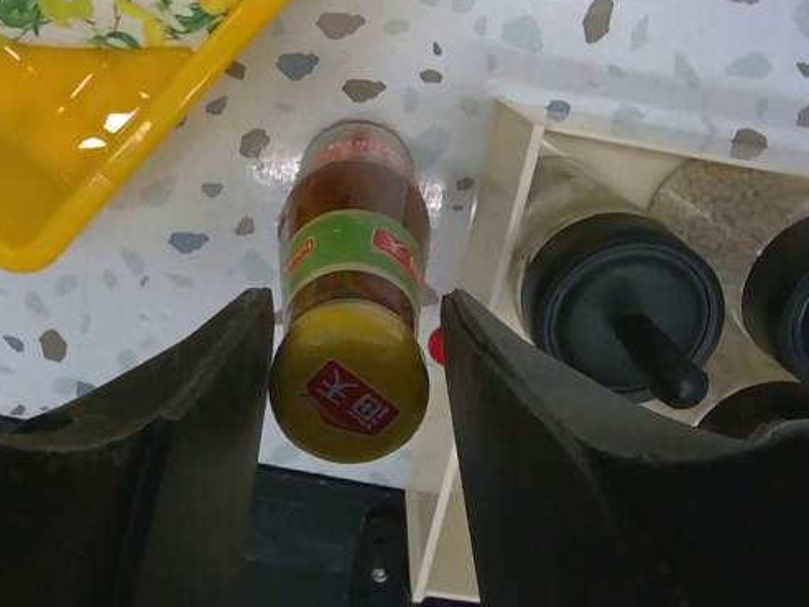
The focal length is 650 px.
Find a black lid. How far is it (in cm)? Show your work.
Position in the image: (612, 265)
Endpoints: (540, 250), (711, 352)
Apparent size = √((711 − 540)² + (352 − 250)²) = 199 px
Actual size ≈ 6.4 cm
Distance from the camera = focal length × actual size / apparent size = 650 × 6.4 / 199 = 20.9 cm
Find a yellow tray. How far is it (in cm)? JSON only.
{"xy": [9, 142], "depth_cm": 29.9}
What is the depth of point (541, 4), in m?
0.286
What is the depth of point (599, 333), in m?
0.210
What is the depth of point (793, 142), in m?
0.305
